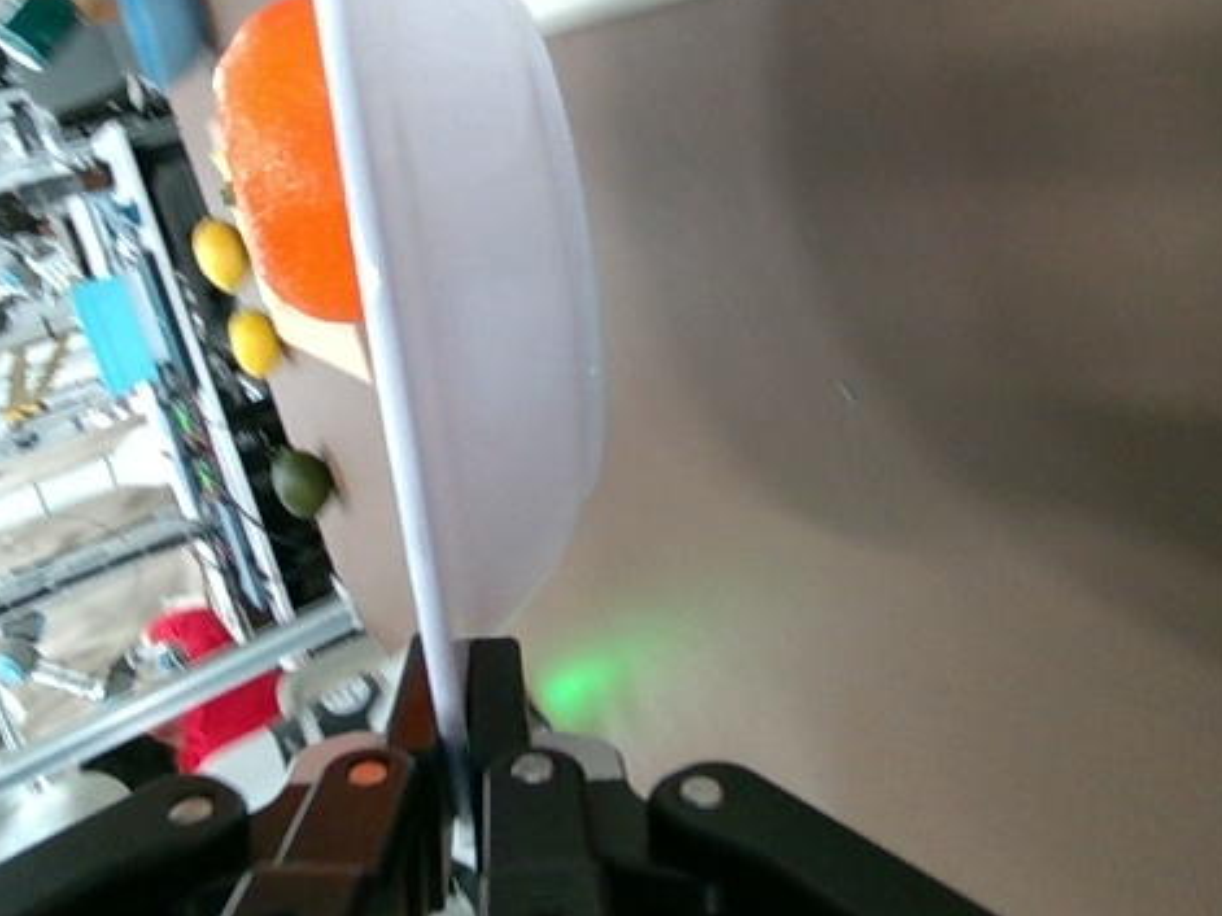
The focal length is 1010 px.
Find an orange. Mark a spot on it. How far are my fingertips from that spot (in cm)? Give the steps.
Where the fingertips would meet: pixel (472, 686), depth ≈ 16.4 cm
Orange: pixel (268, 76), depth ≈ 20.1 cm
Forward = object depth - fingertip depth = 20.1 - 16.4 = 3.7 cm
Right of the fingertips ≈ -4.3 cm
Down from the fingertips ≈ -10.9 cm
Total distance = √(forward² + right² + down²) = √(3.7² + (-4.3)² + (-10.9)²) = 12.3 cm
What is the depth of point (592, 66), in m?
0.40
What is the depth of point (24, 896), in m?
0.09
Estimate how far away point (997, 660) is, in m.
0.30
